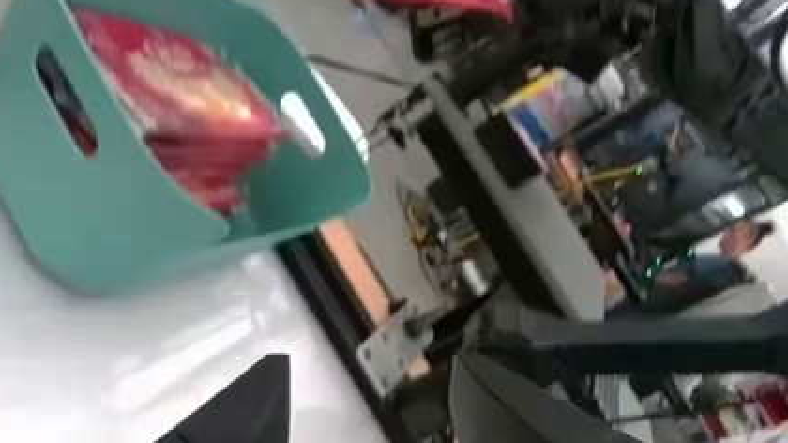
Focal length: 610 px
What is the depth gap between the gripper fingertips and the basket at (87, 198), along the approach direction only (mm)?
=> roughly 206 millimetres
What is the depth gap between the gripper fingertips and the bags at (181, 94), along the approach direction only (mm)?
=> roughly 300 millimetres
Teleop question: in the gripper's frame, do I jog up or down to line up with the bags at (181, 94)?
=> up
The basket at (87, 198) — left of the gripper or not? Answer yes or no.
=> yes
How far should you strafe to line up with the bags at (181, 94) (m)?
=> 0.096 metres left
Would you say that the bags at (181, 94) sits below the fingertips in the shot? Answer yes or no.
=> no
